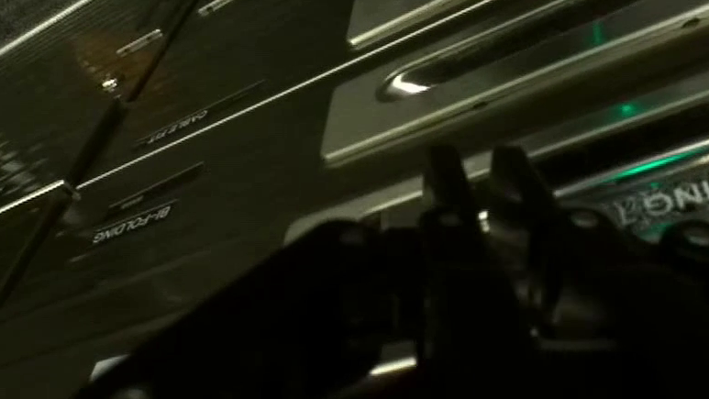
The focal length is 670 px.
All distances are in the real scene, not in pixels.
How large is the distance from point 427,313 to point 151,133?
1.154 feet

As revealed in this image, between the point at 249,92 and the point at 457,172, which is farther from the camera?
the point at 249,92

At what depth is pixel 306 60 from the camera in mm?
378

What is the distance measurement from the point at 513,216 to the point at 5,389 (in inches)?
9.41

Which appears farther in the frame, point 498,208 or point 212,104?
point 212,104

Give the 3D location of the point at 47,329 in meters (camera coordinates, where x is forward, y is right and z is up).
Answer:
(0.306, -0.137, -0.058)

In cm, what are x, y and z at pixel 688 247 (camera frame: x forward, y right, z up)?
(11.8, 5.8, -0.8)

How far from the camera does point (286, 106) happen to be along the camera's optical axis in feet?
1.14

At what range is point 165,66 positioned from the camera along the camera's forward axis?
1.697ft

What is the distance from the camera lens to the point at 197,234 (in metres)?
0.30

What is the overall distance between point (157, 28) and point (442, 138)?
44.7 cm

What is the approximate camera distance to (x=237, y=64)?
1.427 ft

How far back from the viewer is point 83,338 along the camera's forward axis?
284 mm

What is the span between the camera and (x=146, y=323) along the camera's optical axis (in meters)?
0.27

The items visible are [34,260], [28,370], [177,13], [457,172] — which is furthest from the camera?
[177,13]

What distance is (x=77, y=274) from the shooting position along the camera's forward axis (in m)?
0.33

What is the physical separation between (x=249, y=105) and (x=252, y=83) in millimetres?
26

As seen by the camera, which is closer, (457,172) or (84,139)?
(457,172)

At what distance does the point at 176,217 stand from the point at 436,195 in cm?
20.4

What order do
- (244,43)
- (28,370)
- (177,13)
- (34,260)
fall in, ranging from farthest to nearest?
(177,13) > (244,43) > (34,260) > (28,370)

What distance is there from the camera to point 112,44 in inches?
26.68

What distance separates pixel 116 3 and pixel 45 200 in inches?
19.56

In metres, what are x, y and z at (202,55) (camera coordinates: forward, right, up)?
(0.493, -0.112, 0.107)
